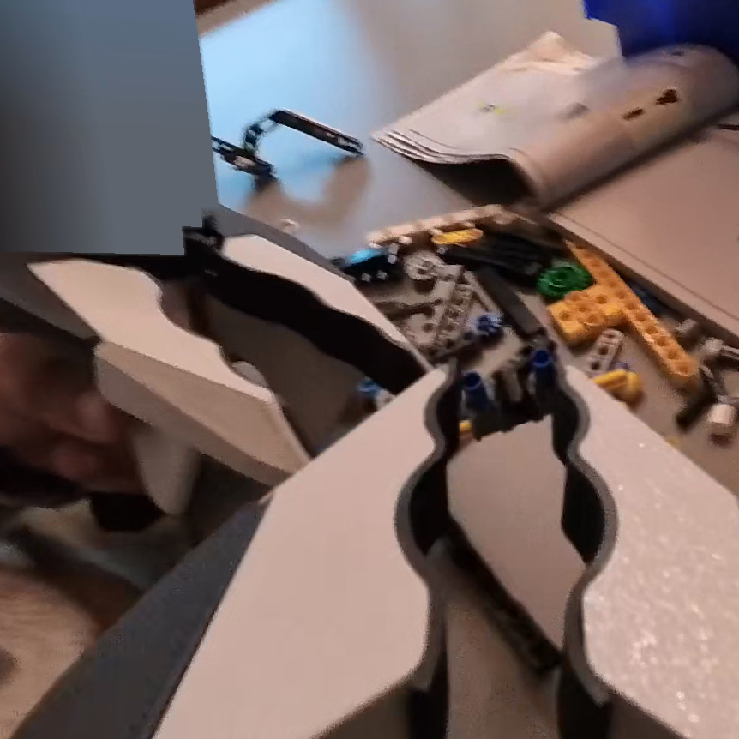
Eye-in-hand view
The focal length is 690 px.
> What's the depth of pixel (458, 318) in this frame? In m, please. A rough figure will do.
It's roughly 0.30 m from the lens.
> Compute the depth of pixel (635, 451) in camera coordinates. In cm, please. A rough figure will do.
I'd say 10 cm.
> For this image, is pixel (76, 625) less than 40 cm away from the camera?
Yes
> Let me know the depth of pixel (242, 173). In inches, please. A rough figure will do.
Close to 19 in.
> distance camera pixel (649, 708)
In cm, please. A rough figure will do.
Maybe 6 cm.
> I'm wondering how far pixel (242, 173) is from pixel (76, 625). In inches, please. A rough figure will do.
I'd say 12 in.
